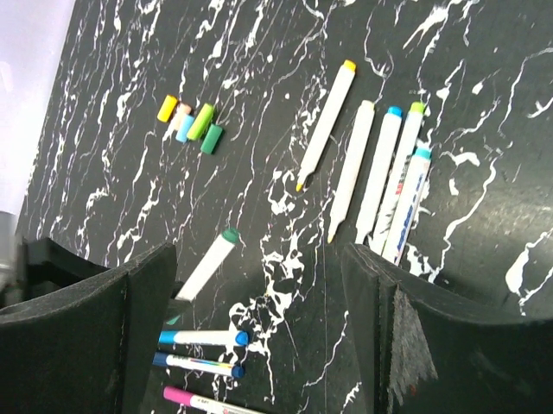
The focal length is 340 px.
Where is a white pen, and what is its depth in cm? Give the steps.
Position in the image: (346, 73)
Opposite edges: (297, 191), (351, 61)
Size in pixels = √((351 - 297)² + (191 - 61)²) = 141 px
Actual size ≈ 11.3 cm
Depth = focal length · actual size / size in pixels = 340 · 11.3 / 141 = 27.2 cm
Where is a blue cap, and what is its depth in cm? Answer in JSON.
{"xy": [396, 111], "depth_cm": 24.6}
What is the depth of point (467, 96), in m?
0.23
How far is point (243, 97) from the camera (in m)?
0.34
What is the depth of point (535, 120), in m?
0.20
